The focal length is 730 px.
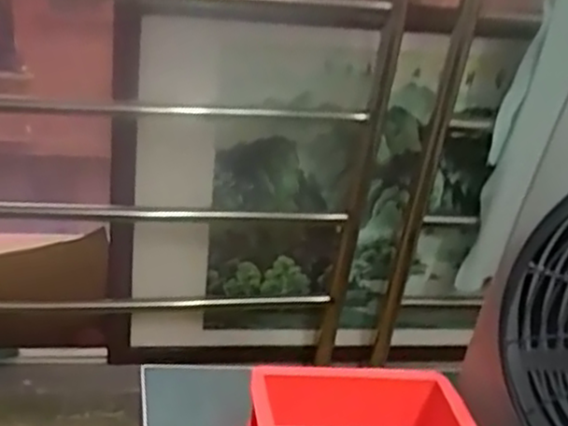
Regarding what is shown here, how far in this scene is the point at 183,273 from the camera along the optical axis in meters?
1.487

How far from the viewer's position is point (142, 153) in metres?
1.413

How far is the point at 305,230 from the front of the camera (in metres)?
1.533

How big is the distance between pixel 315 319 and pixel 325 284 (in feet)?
0.314

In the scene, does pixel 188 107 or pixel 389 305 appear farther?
pixel 389 305

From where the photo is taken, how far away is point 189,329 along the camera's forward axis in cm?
162.2

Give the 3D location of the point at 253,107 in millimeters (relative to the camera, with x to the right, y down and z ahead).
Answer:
(-59, -198, 1409)

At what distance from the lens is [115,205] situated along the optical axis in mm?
1433

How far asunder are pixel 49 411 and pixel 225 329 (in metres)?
0.435

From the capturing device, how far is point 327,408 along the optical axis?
0.548 meters

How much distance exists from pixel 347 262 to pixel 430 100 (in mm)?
368

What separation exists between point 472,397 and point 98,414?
1.228 meters

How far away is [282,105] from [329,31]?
16.2 cm

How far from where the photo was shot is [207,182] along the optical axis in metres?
1.495

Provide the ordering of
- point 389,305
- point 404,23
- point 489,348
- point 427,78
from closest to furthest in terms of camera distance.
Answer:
1. point 489,348
2. point 404,23
3. point 427,78
4. point 389,305

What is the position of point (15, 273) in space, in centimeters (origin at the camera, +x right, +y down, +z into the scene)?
(-54.9, 12.1, 144.4)

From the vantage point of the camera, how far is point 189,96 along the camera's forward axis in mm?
1338

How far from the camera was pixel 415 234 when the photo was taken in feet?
5.053

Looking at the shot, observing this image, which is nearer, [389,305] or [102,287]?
[102,287]

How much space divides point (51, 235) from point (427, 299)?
85.7cm

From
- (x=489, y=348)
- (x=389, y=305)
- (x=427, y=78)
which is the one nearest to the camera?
(x=489, y=348)

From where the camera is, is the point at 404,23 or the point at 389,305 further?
the point at 389,305

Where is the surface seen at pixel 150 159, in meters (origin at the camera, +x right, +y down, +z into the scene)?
(-0.260, -0.105, 1.423)
